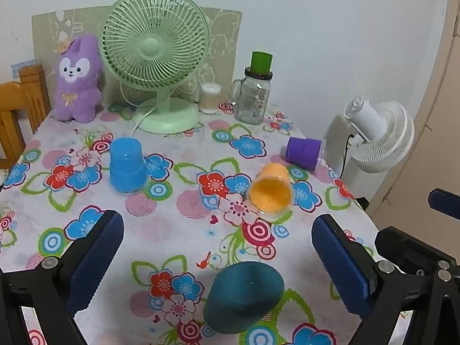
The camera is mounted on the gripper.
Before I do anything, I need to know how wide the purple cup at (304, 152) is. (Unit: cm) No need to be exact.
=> Approximately 8 cm
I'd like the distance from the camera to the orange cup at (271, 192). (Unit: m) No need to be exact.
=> Approximately 0.39 m
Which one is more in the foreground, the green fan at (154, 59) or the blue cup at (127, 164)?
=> The blue cup
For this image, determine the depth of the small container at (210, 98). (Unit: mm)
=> Approximately 644 mm
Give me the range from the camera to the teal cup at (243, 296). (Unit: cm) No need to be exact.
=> Approximately 17 cm
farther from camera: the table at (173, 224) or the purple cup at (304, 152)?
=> The purple cup
